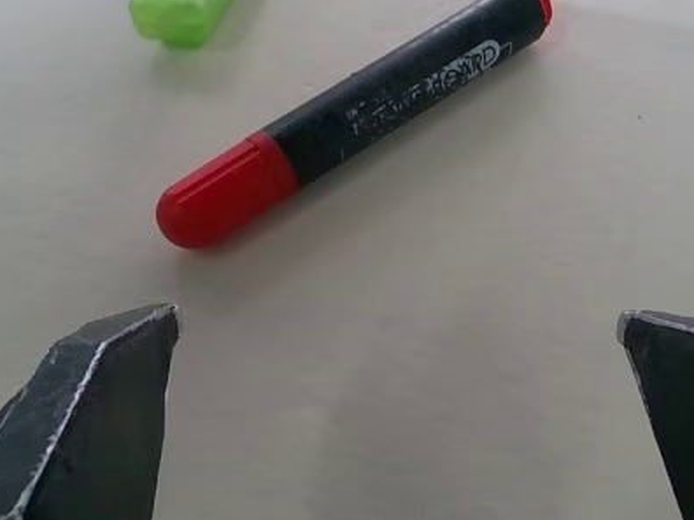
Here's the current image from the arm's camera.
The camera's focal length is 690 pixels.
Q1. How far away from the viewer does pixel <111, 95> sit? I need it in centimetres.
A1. It's about 19.1cm away.

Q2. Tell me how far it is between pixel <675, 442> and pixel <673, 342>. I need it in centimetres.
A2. 1.2cm

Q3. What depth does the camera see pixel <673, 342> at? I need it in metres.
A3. The depth is 0.088m.

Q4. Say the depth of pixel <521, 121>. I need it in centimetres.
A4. Estimated at 17.3cm.

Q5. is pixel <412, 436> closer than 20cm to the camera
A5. Yes.

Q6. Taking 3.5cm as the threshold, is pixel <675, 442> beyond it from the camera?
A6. Yes.

